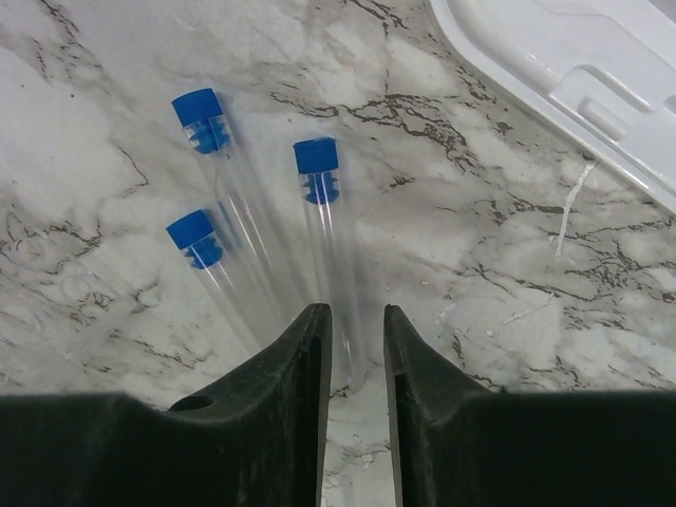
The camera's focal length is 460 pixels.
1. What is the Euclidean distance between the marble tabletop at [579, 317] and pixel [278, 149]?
119 millimeters.
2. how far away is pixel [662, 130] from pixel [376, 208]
87 millimeters.
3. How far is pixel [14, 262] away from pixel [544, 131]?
184 millimeters.
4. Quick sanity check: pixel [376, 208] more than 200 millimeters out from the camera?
Nope.
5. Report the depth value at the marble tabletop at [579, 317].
157 millimeters.
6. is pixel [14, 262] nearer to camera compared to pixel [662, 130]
Nope.
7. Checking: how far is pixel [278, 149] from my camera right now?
148 millimeters.
